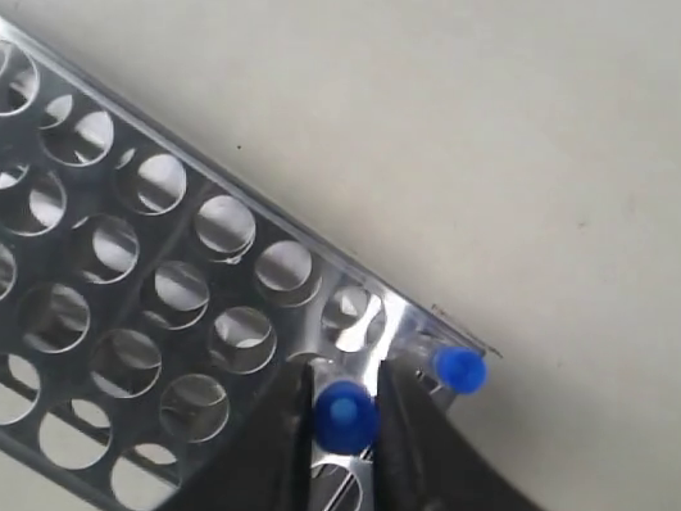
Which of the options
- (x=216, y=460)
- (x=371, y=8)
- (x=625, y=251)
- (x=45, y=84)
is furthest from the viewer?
(x=625, y=251)

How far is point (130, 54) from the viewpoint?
0.911 ft

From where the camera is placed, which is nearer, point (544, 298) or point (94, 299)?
point (94, 299)

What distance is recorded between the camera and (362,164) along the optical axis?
293mm

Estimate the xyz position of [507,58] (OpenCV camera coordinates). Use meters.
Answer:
(0.078, -0.093, 0.296)

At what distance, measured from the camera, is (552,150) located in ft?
0.990

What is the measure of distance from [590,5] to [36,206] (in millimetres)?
256

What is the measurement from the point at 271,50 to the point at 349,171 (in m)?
0.064

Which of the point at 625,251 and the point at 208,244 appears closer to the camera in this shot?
the point at 208,244

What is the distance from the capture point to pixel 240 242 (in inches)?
8.08

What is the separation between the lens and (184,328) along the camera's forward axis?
0.205m

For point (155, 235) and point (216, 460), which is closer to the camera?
point (216, 460)

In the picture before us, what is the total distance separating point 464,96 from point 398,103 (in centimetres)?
3.2

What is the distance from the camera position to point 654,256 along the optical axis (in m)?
0.312

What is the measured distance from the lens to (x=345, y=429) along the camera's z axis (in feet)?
0.377

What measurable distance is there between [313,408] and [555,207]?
22.2 cm

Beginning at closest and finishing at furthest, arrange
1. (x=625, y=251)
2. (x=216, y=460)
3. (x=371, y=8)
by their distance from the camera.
1. (x=216, y=460)
2. (x=371, y=8)
3. (x=625, y=251)

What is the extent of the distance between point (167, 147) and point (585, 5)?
0.214m

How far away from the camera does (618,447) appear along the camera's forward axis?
31.9 centimetres

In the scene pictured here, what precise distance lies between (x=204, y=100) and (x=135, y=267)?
0.110m

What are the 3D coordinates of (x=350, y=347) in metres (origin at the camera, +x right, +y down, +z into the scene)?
(0.003, 0.030, 0.210)

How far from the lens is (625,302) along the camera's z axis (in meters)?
0.312

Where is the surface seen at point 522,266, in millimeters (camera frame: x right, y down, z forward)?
(88, 5, 305)
